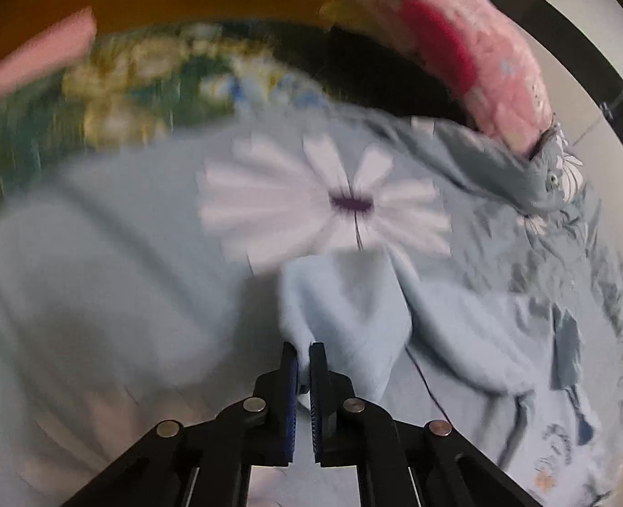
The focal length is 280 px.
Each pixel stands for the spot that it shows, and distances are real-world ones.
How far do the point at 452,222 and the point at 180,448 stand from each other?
1.059ft

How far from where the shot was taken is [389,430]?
0.062 metres

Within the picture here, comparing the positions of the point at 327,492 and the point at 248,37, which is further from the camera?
the point at 248,37

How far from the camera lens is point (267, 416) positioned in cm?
7.4

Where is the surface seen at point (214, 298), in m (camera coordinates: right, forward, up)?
(-0.056, 0.154, -0.026)

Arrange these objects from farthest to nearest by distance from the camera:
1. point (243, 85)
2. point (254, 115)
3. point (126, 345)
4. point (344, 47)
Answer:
1. point (344, 47)
2. point (243, 85)
3. point (254, 115)
4. point (126, 345)

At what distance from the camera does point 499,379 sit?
0.650ft

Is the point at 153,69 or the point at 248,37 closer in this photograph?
the point at 153,69

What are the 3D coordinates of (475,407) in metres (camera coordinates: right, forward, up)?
(0.151, 0.192, -0.134)

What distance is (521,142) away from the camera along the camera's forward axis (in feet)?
1.012

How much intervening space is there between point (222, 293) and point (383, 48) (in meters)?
0.557

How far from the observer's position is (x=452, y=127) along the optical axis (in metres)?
0.325

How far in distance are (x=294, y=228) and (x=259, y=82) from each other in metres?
0.281

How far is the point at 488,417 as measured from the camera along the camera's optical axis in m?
0.189

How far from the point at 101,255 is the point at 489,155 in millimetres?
426

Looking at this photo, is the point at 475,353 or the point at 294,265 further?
the point at 475,353

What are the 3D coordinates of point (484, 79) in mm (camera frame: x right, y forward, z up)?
(237, 272, 243)

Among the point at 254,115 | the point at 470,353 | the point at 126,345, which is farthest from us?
the point at 254,115

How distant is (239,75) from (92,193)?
29.9 centimetres

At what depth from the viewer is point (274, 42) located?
17.52 inches

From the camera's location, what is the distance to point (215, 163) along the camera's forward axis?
0.664ft

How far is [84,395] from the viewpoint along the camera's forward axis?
94 mm

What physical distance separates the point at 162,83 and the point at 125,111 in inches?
2.96
